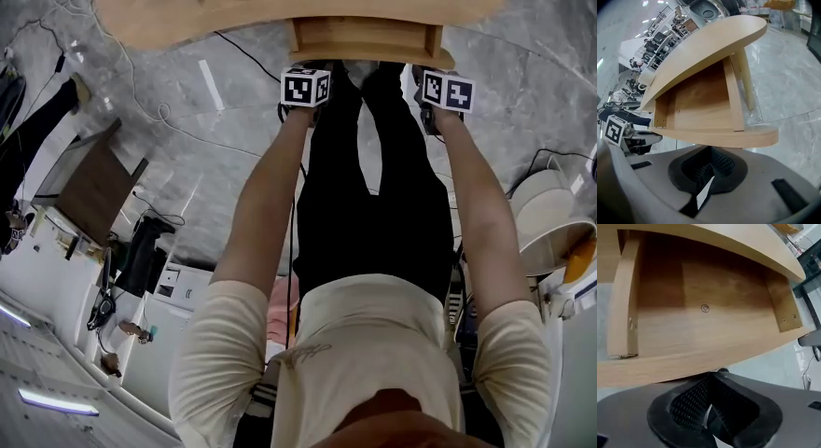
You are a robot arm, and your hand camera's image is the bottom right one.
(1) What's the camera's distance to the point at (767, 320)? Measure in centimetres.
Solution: 25.9
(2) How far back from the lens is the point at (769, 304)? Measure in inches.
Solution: 10.9
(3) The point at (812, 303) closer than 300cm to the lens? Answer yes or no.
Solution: Yes.
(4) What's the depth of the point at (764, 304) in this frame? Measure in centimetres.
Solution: 26.4
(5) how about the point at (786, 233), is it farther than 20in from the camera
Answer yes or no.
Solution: Yes.
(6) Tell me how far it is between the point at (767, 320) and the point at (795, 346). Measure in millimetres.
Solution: 1040
